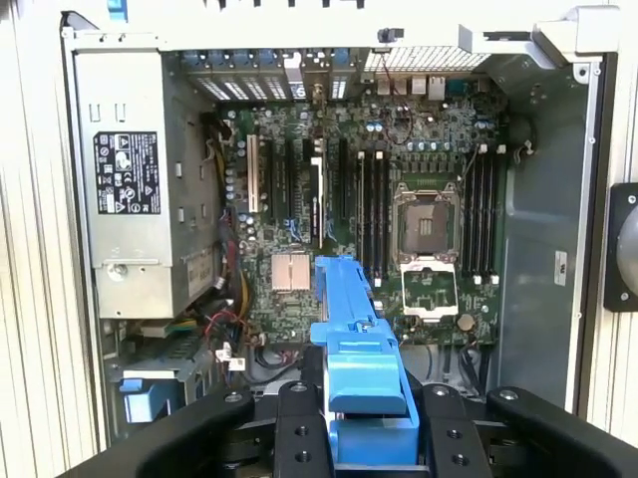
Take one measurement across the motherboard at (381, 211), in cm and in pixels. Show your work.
True span ≈ 30.7 cm
Endpoints: (235, 211), (502, 211)
Apparent span = 502 − 235 = 267 px
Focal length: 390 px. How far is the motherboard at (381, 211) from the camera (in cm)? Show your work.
Distance from the camera = focal length × true span / apparent span = 390 × 30.7 / 267 = 44.8 cm
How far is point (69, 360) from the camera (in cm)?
50.1
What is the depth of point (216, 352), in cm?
41.4
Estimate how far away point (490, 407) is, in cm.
10.4
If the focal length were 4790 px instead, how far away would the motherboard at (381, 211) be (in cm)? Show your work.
Distance from the camera = focal length × true span / apparent span = 4790 × 30.7 / 267 = 550.8 cm
